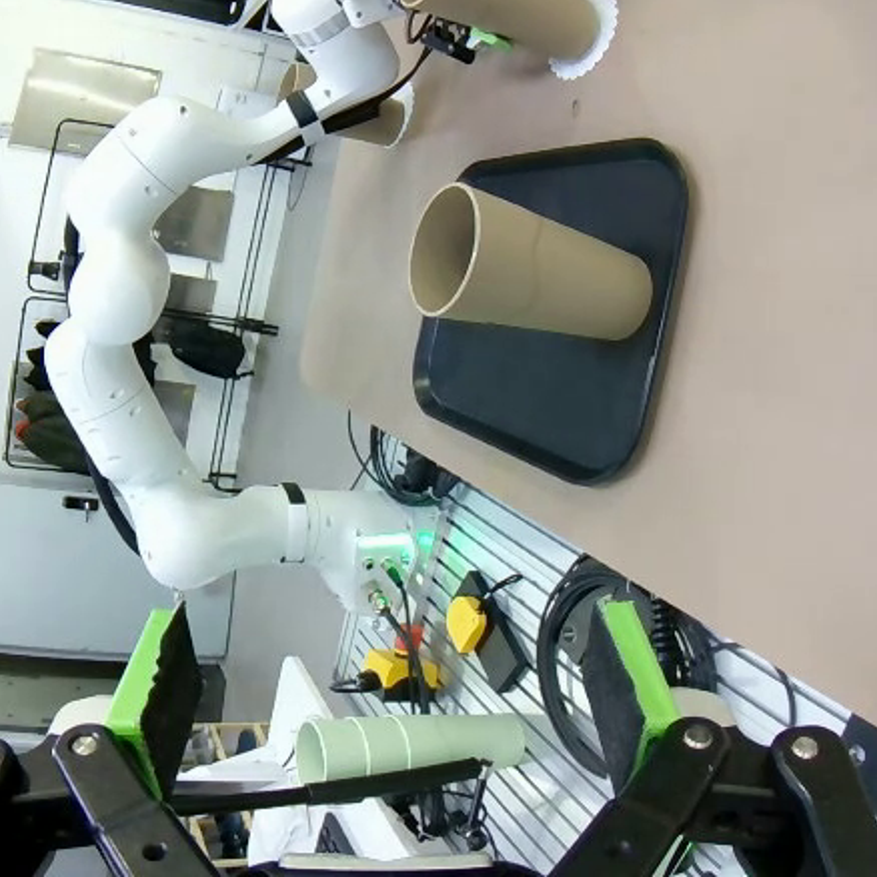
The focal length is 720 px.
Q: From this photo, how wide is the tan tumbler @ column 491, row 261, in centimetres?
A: Approximately 7.3 cm
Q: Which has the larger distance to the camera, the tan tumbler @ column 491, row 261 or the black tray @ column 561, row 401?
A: The black tray
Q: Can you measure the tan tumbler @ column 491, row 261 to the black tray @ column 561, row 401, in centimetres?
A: Approximately 19.3 cm
